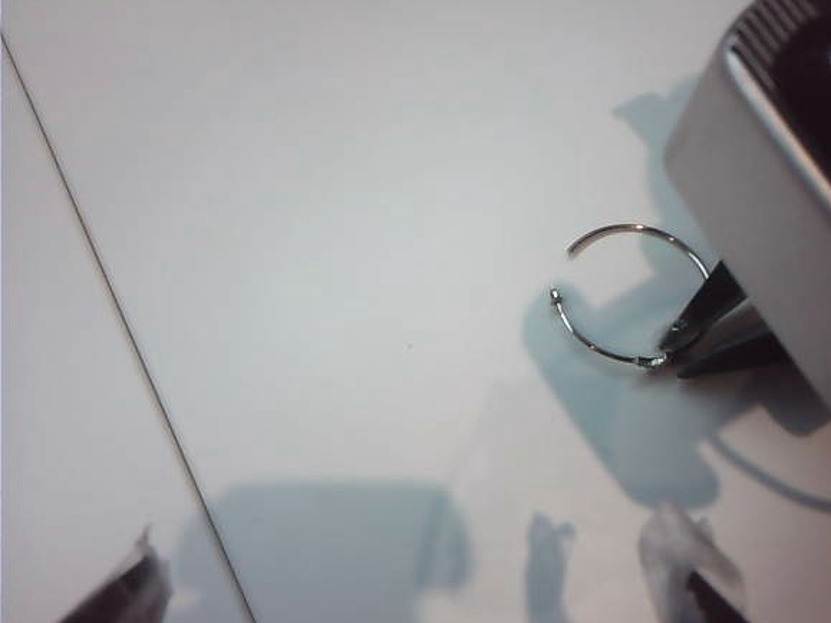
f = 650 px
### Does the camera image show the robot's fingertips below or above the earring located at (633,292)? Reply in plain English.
The robot's fingertips appear below the earring located at (633,292) in the camera image.

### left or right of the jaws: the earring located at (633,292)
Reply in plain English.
Relative to the end effector, the earring located at (633,292) falls on the right.

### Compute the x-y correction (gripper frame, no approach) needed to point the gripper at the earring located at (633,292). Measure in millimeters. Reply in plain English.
In the gripper's own frame, pointing the fingers straight at the earring located at (633,292) calls for a shift of 64 mm to the right and 22 mm down.

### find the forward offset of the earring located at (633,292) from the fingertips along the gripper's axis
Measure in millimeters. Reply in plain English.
Counting only the direction the gripper points, the earring located at (633,292) is ahead of the jaw tips by 138 mm.

